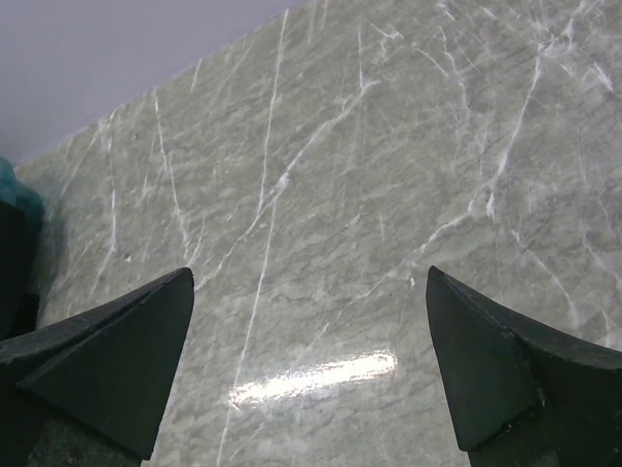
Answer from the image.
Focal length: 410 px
Question: How far is the surface at [163, 195] from me, looking through this camera?
Answer: 532 mm

Question: depth of the surface at [568, 227]
Answer: 303 mm

Question: Determine whether the surface at [16, 264] or the surface at [470, 336] is closer to the camera.
Answer: The surface at [470, 336]

